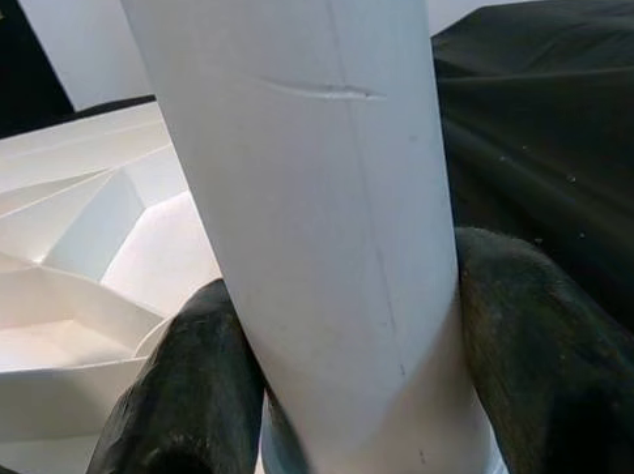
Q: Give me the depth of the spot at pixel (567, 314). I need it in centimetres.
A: The spot at pixel (567, 314) sits 6.5 cm from the camera.
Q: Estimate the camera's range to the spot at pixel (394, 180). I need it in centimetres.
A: The distance between the lens and the spot at pixel (394, 180) is 6.0 cm.
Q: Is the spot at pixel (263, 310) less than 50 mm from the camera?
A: nope
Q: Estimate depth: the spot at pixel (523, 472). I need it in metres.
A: The spot at pixel (523, 472) is at a depth of 0.068 m.
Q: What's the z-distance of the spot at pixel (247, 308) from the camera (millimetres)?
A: From the lens, the spot at pixel (247, 308) is about 71 mm away.
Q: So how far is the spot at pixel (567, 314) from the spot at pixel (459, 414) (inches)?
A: The straight-line distance between the spot at pixel (567, 314) and the spot at pixel (459, 414) is 1.0 in.
